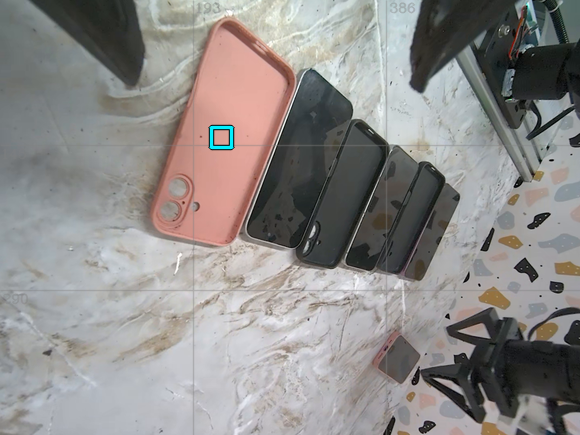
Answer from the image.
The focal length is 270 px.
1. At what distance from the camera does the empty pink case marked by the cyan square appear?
about 21.5cm
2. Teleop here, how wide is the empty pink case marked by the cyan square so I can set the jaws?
about 7.8cm
